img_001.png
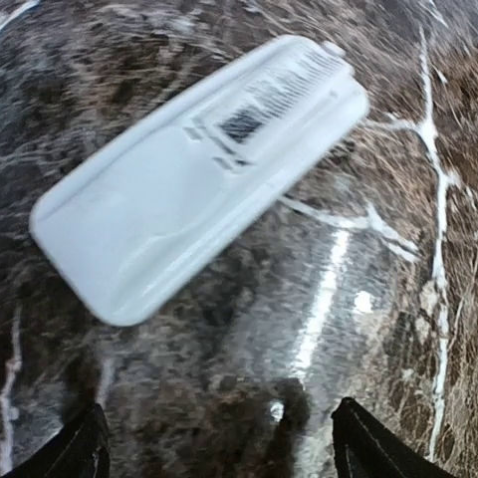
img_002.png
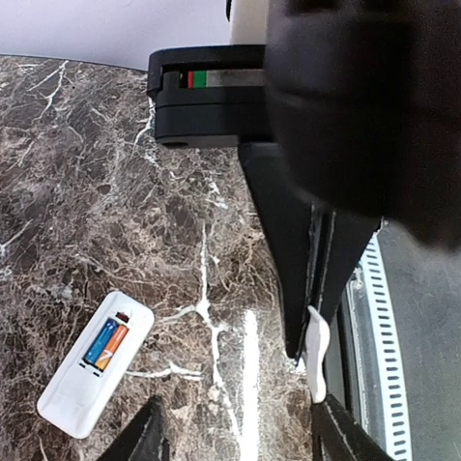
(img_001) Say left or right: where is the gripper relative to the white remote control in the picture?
right

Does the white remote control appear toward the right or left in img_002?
left

